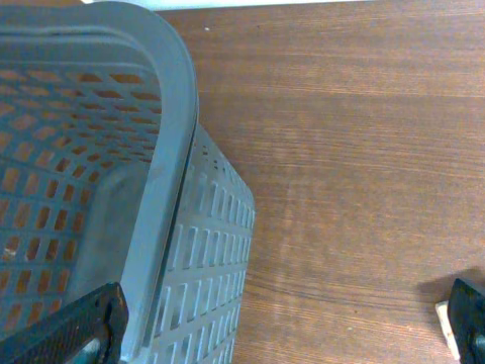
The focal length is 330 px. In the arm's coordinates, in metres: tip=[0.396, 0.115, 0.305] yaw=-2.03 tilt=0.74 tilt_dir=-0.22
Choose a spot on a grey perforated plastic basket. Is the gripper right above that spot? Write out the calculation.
Grey perforated plastic basket: pixel (110, 198)
Where the gripper would land: (344, 276)
Gap right in the picture ≈ -0.316 m
Gap up in the picture ≈ 0.099 m
Picture right, in the arm's axes = (cos(yaw), sin(yaw)) = (cos(-2.03), sin(-2.03)) = (-0.443, -0.896)
Picture up, in the arm's axes = (-sin(yaw), cos(yaw)) = (0.896, -0.443)
Move = gap right × picture right + gap up × picture up = -0.316 × (-0.443, -0.896) + 0.099 × (0.896, -0.443) = (0.229, 0.239) m
Goal = tip + move = (0.396, 0.115) + (0.229, 0.239) = (0.625, 0.354) m
Length of the move = √(0.229² + 0.239²) = 0.331 m
Lined up (within 0.02 m)? 0.331 ≥ 0.02, so no
